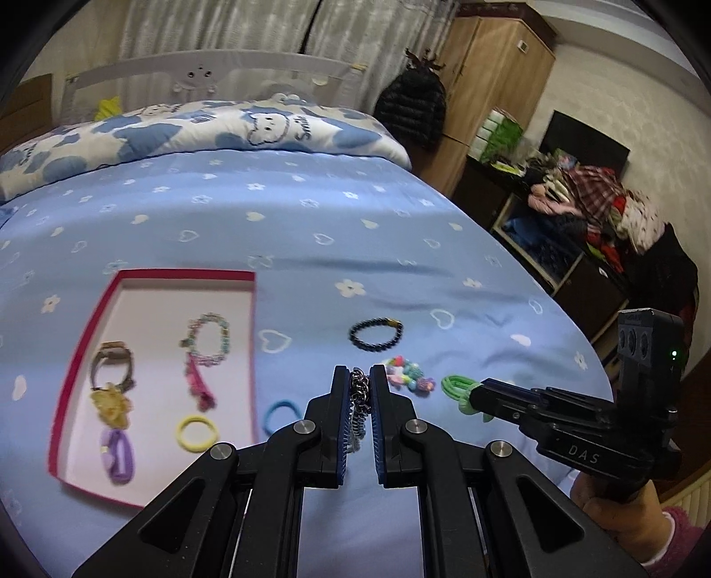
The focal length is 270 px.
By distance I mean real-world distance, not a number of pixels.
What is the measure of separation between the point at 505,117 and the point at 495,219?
819 mm

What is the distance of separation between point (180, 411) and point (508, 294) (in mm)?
567

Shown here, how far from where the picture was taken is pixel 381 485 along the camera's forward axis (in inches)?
7.96

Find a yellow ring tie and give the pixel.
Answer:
(195, 432)

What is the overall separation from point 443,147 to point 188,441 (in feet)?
7.734

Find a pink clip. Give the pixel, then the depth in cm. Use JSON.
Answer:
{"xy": [197, 382], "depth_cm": 21.9}

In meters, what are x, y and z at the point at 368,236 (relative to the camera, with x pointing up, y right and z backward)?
(0.138, 0.018, -0.542)

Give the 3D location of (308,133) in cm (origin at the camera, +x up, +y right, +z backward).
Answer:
(66.1, -20.0, -89.4)

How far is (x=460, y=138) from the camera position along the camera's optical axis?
1.739 m

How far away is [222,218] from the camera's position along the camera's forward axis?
45.5cm

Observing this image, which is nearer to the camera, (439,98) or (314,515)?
(314,515)

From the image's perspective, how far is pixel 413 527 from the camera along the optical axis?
174 mm

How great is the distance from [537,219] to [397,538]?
183.8 cm

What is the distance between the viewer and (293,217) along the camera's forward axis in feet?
1.708

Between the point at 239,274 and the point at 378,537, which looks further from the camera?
the point at 239,274

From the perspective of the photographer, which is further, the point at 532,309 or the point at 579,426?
the point at 532,309

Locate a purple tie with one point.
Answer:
(118, 455)

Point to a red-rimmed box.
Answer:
(80, 351)

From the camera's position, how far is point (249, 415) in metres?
0.225

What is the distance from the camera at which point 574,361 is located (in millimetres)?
389

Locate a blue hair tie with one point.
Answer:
(279, 415)

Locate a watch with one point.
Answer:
(111,364)

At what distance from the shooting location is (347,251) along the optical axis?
47.8 centimetres
